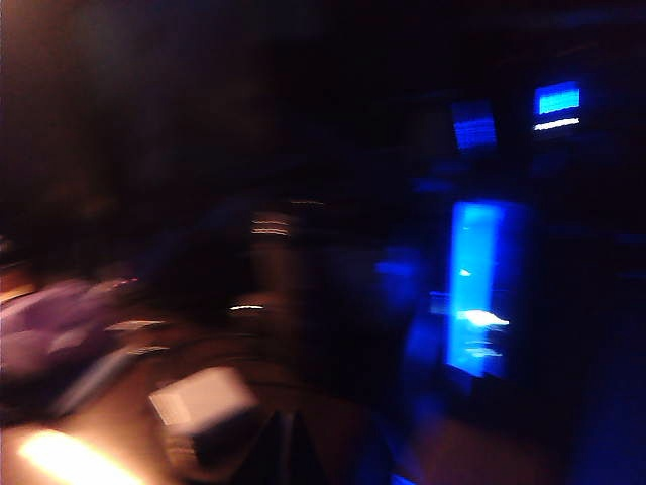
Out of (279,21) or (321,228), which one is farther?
(279,21)

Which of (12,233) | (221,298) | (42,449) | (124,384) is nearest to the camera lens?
(42,449)

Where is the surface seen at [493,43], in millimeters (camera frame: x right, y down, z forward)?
(285, -341, 800)

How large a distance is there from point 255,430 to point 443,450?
0.201 metres

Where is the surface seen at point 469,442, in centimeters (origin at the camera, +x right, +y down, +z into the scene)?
(13.6, 19.3, 44.4)

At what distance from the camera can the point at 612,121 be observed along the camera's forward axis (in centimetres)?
81.2

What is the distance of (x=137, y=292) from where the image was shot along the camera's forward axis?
0.786 metres

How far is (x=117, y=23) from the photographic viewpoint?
2.658 feet

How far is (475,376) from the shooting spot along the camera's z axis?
1.762 feet

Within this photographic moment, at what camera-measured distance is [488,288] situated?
735 mm

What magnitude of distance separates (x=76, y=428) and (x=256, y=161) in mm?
545

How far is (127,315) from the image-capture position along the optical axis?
2.389 ft

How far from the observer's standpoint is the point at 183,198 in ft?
3.037

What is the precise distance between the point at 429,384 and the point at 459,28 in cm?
60.0

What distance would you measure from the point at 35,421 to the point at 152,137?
54.5cm

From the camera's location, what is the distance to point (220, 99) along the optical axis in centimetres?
86.6

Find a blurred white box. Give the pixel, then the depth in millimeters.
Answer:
[202, 400], 512 millimeters

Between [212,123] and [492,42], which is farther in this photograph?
[212,123]
